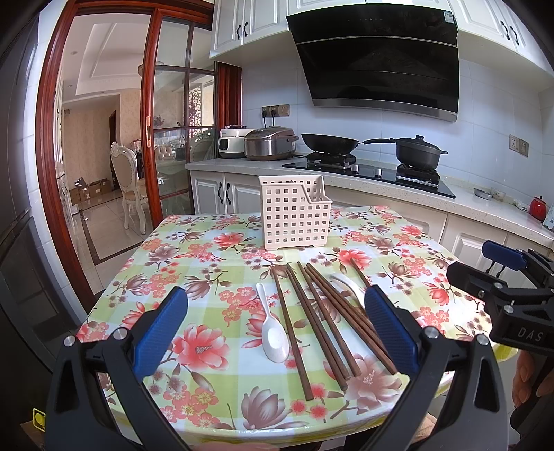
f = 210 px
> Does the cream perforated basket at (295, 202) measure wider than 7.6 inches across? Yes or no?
no
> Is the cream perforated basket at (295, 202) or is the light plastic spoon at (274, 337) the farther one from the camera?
Looks like the cream perforated basket.
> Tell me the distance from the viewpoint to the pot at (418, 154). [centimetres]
Estimated at 73.5 centimetres.
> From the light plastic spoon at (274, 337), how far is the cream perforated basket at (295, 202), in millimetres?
Just about 265 millimetres.
